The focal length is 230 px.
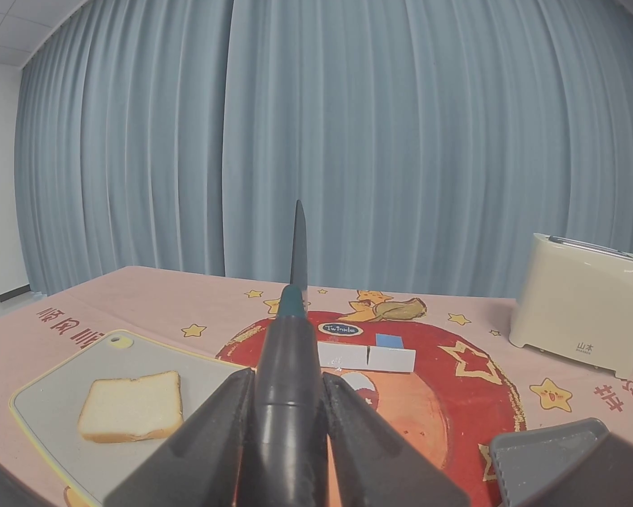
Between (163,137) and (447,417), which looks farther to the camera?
(163,137)

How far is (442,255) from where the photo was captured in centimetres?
93.1

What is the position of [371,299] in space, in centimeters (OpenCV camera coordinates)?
(10.9, 8.9, 45.6)

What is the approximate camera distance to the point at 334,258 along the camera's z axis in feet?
3.25

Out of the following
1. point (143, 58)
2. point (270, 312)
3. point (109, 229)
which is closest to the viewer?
point (270, 312)

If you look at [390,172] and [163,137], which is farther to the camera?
[163,137]

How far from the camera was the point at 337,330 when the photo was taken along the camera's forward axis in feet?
1.12

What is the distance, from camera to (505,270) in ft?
2.95

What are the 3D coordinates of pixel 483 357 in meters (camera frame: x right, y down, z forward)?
(0.230, 0.139, 0.268)

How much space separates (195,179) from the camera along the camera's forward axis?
967mm

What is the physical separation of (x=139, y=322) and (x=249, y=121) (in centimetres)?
91.4

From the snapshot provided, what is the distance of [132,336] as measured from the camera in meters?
0.26

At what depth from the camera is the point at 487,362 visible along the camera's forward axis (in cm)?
25.7

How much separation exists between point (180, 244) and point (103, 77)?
1315 mm

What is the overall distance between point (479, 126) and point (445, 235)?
18.50 inches

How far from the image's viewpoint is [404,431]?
0.568ft

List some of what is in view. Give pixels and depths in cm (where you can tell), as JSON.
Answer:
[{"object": "cream toaster", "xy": [585, 301]}, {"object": "small white card", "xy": [360, 356], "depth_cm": 25.7}, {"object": "knife", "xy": [298, 246]}, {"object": "grey cutting board", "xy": [51, 399]}]

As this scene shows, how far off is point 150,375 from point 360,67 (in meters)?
1.12
